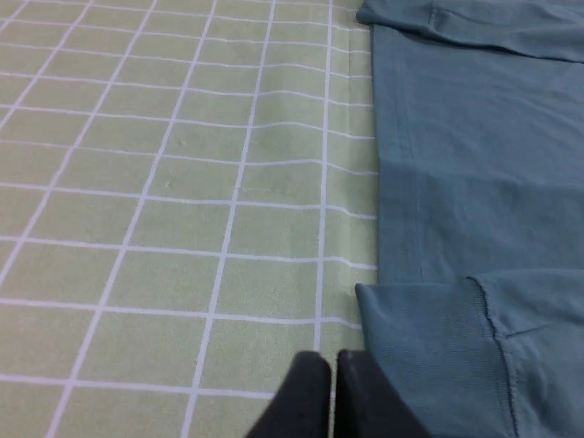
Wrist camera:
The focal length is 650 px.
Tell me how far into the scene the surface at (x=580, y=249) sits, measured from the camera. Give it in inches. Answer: Roughly 13.0 inches from the viewpoint.
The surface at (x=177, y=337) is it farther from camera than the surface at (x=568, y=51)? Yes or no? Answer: No.
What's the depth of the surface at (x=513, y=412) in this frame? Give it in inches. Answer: The camera is 9.7 inches from the surface at (x=513, y=412).
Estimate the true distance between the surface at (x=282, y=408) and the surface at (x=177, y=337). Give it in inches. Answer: About 7.5 inches.
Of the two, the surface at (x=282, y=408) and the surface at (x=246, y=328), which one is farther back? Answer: The surface at (x=246, y=328), I'd say.
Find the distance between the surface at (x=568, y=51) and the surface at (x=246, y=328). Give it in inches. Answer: The distance is about 14.7 inches.
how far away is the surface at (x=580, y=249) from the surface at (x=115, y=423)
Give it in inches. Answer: I'd say 9.4 inches.
